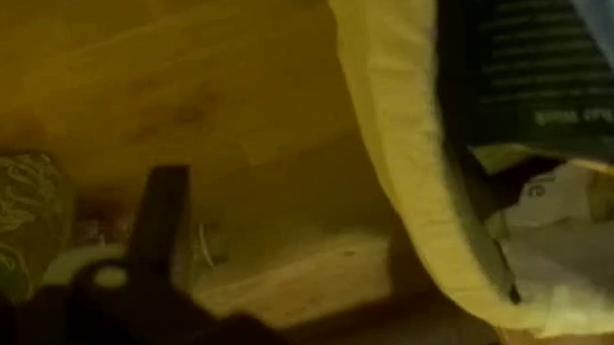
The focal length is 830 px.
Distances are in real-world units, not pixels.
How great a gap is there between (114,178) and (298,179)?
0.362 ft

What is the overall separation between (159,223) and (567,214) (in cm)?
18.6

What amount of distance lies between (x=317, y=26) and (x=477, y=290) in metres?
0.212

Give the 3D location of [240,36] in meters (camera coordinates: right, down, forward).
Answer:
(-0.035, -0.072, 0.429)

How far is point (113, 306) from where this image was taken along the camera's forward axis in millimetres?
109

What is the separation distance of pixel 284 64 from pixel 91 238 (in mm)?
148

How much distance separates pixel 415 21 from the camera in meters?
0.187

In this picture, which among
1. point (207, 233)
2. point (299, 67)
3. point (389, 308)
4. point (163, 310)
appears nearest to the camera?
point (163, 310)

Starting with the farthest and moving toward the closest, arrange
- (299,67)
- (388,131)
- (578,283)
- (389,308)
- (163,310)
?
(389,308) > (299,67) > (578,283) > (388,131) > (163,310)

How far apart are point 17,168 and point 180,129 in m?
0.090

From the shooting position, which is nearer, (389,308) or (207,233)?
(207,233)

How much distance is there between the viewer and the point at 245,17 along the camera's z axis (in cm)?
42.1

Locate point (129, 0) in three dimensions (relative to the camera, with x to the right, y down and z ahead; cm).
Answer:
(-8.9, -8.6, 40.3)

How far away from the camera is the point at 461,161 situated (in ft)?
0.781

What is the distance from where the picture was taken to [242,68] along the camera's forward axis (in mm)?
443

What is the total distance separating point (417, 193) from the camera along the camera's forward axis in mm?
226

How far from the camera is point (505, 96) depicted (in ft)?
0.694

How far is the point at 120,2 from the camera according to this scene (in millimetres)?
402

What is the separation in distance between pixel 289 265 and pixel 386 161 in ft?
1.130

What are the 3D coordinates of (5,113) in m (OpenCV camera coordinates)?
(-0.162, -0.032, 0.435)

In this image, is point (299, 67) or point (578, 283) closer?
point (578, 283)

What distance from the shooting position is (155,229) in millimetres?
130

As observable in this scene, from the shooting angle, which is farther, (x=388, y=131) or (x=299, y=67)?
(x=299, y=67)
